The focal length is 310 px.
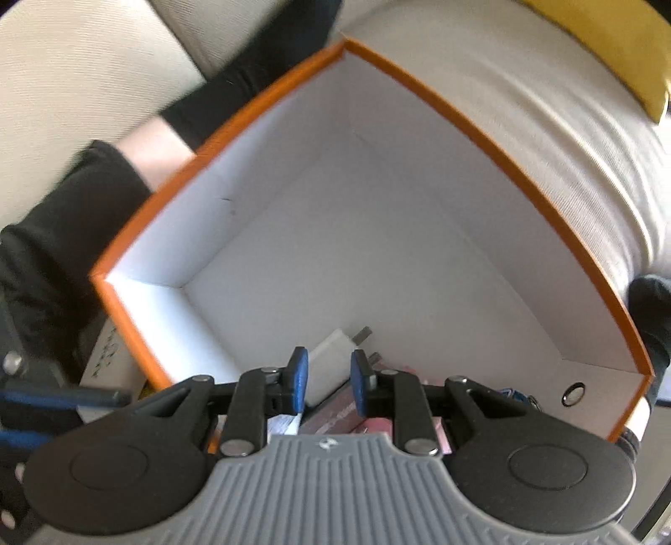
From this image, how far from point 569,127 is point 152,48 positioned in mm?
566

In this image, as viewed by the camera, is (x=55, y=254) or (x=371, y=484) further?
(x=55, y=254)

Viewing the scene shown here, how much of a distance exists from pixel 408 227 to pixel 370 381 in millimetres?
228

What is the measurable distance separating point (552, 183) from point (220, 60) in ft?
1.501

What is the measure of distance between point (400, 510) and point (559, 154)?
442 millimetres

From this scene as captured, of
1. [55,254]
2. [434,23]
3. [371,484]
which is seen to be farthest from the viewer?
[434,23]

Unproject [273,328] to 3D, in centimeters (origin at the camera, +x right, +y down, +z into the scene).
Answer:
(-5.2, 4.4, 30.0)

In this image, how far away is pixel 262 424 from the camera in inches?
2.61

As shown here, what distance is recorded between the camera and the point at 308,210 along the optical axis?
31.1 centimetres

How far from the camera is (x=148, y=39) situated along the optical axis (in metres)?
0.252

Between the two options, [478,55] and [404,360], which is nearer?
[404,360]

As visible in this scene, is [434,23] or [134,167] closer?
[134,167]

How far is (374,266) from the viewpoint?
0.298m

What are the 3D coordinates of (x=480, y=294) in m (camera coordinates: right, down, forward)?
(0.148, 0.011, 0.282)

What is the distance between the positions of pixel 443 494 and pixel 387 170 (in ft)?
1.003

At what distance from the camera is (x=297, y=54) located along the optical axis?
0.369 metres

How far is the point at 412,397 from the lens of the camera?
0.078 meters

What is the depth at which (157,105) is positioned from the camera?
0.324 meters

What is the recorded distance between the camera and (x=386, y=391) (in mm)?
91

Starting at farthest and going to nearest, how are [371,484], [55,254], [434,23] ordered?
[434,23] → [55,254] → [371,484]

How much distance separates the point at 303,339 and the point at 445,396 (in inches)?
8.72

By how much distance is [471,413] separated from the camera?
0.219ft

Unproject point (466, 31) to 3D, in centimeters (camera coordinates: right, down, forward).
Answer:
(22.9, -41.3, 35.7)
